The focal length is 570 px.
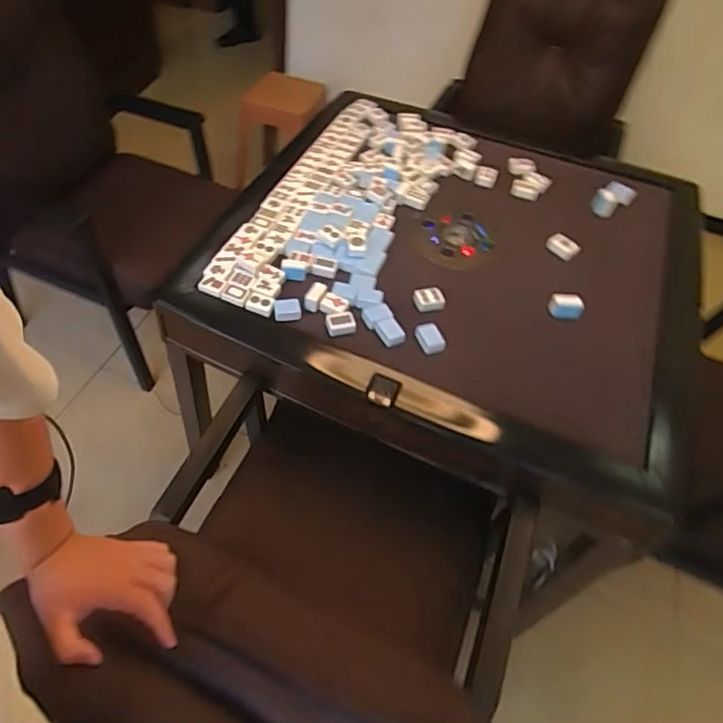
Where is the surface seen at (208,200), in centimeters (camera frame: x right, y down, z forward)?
(-49.4, -52.2, 173.7)

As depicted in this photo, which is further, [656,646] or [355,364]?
[656,646]

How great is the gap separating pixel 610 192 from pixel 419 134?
482 mm

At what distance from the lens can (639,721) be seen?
5.114 feet

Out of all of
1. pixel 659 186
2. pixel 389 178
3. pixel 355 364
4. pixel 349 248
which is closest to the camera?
pixel 355 364

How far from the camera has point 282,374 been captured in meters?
1.062

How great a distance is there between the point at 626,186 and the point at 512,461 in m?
0.869

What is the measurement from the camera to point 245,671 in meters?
0.519

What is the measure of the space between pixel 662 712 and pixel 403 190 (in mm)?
1405

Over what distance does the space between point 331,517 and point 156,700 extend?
64.7cm

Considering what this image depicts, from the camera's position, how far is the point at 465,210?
53.97 inches

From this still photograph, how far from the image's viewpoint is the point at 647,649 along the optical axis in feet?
5.273

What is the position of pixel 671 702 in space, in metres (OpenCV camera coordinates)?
(0.732, 0.811, 1.584)

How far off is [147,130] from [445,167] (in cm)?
97.2

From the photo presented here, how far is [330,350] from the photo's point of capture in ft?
3.506

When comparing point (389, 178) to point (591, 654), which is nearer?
point (389, 178)

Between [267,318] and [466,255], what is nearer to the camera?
[267,318]

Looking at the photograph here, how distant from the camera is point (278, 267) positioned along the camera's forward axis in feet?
3.708

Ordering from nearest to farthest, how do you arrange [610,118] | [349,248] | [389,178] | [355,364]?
[355,364] → [349,248] → [389,178] → [610,118]

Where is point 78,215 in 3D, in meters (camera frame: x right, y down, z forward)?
(-0.758, -0.394, 1.410)

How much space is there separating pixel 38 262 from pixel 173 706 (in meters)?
1.375

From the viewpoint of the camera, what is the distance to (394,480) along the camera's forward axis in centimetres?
118.2

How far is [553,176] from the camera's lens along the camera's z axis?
1467 millimetres
